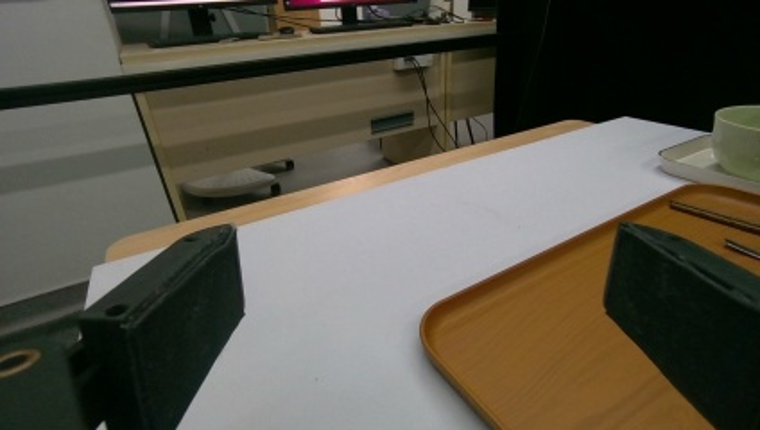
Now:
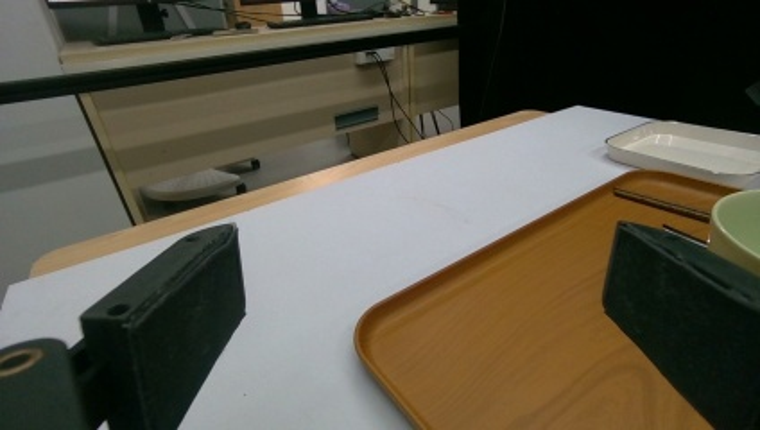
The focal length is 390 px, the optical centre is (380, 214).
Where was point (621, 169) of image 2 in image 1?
[676, 182]
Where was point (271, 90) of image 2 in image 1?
[311, 93]
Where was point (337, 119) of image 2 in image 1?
[373, 123]
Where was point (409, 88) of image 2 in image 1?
[445, 95]
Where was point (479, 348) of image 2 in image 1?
[542, 349]
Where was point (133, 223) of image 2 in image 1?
[176, 217]
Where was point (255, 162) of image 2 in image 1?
[289, 162]
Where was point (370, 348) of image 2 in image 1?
[435, 343]
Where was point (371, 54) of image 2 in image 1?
[410, 60]
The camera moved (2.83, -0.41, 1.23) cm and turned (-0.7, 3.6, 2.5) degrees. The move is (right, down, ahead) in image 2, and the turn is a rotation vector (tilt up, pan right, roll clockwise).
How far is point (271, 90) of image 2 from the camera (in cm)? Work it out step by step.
Match in image 1: (311, 93)
Lens distortion: small
With the camera's turn undone = (311, 93) rotated by (0.7, -3.6, -2.5) degrees = (280, 90)
Parallax in x = 280 − 271 = 9 px, too small to triangulate
Depth ≈ 136.2 cm
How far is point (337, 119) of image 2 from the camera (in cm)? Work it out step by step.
Match in image 1: (373, 123)
Lens distortion: small
With the camera's turn undone = (373, 123) rotated by (0.7, -3.6, -2.5) degrees = (344, 119)
Parallax in x = 344 − 337 = 7 px, too small to triangulate
Depth ≈ 154.8 cm
